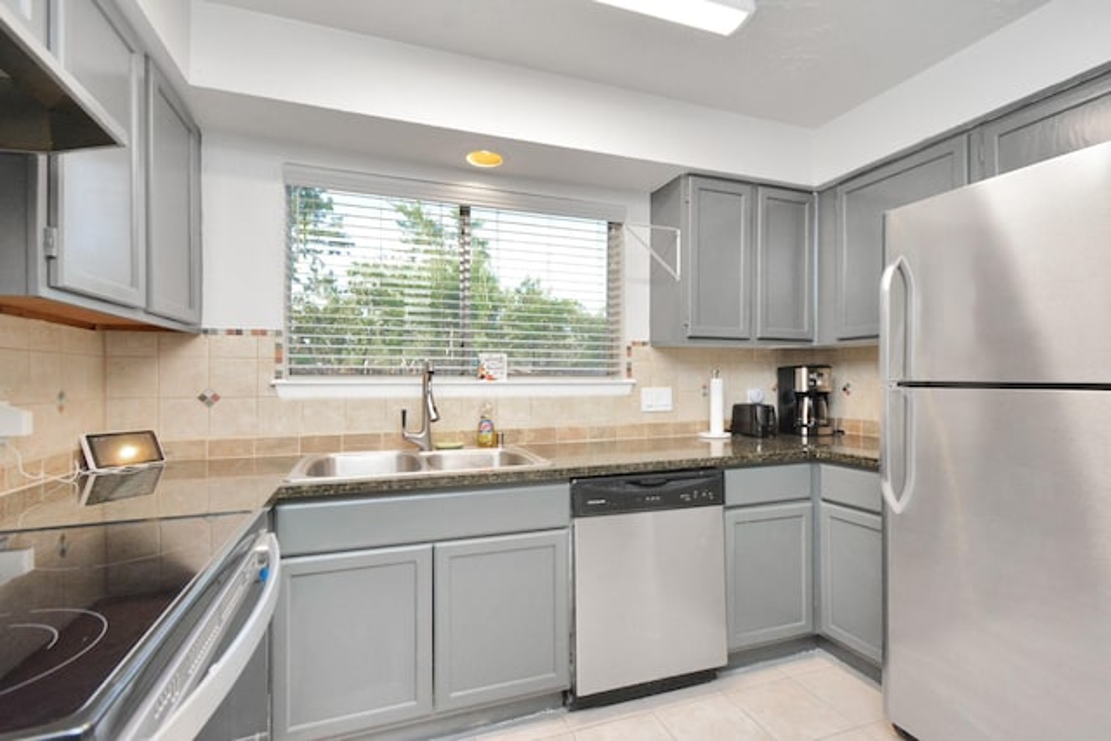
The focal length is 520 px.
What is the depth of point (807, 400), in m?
2.781
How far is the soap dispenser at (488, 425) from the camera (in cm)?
229.9
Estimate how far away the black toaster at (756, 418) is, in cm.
270.1
